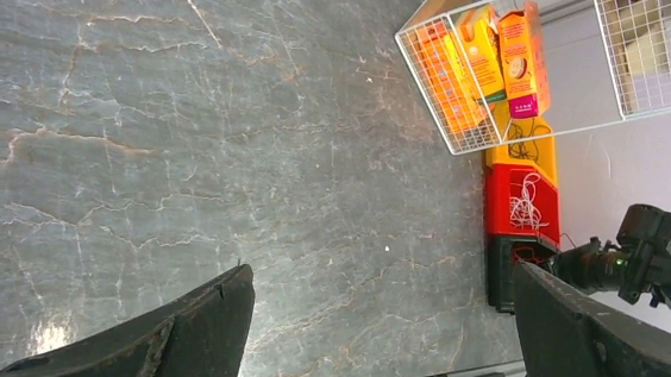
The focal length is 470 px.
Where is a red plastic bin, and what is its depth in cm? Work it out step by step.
Location: (503, 186)
Edge pixels: (522, 165), (522, 236)
Size in the image = 236 - 165 = 71 px
Physical size ≈ 12.1 cm
Distance from the camera = focal length * physical size / size in the image = 470 * 12.1 / 71 = 80.1 cm
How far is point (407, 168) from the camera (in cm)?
60.1
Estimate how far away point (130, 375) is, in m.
0.079
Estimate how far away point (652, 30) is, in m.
0.552
